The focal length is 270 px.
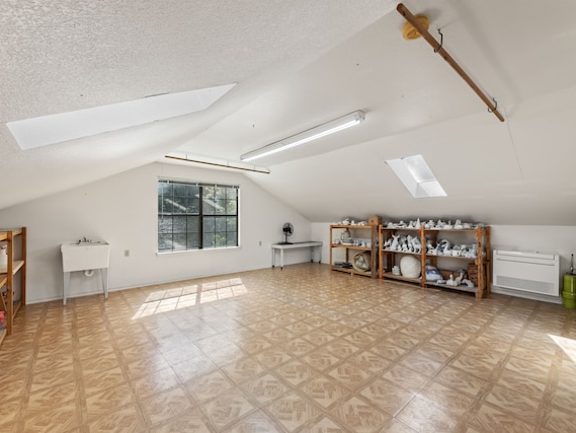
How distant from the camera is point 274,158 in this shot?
5.15m

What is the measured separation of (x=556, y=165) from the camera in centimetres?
326

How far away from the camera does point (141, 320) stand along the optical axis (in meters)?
3.47

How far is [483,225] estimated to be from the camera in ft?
15.9

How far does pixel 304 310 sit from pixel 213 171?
370 cm

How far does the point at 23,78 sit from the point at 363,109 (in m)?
2.75

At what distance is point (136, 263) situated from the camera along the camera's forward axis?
5.04 meters

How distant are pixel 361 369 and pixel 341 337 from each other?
0.64m

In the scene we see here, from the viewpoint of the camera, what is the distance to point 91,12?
557 mm

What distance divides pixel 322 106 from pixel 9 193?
3.23 m

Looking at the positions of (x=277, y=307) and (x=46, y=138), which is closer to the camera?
(x=46, y=138)

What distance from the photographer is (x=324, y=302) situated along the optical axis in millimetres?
4188

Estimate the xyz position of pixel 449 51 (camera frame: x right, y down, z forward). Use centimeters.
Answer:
(117, -119, 194)

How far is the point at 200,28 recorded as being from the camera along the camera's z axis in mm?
830

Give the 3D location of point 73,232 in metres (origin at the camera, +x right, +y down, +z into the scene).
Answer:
(-3.52, 0.27, 4.44)

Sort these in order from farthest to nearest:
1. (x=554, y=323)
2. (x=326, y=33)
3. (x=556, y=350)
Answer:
(x=554, y=323) > (x=556, y=350) > (x=326, y=33)

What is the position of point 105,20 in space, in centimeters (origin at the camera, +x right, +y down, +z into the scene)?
(-41, -44, 61)

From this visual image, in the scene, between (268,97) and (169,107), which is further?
(268,97)

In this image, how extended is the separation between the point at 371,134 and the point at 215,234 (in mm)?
4055

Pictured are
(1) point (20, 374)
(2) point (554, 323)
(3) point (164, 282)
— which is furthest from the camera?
(3) point (164, 282)

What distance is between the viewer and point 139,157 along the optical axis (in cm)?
357

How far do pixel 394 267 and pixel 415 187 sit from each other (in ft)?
5.97

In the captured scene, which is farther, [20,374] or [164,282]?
[164,282]
